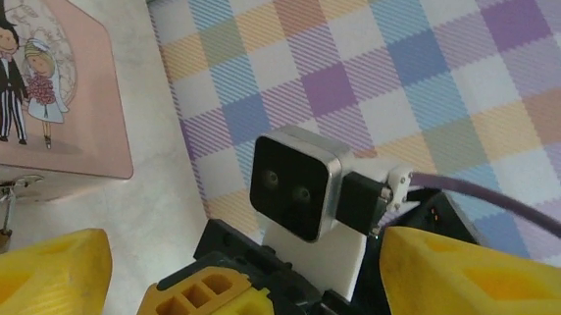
<question>Assess: does a 0.4 m forward motion of the gripper leave the fingertips short of the pink tin at pixel (52, 63)? Return a boolean.</question>
<answer>false</answer>
<question>Assuming the pink tin at pixel (52, 63) does not move, does the gripper need to slide leftward to line up with it? Return a boolean.</question>
<answer>true</answer>
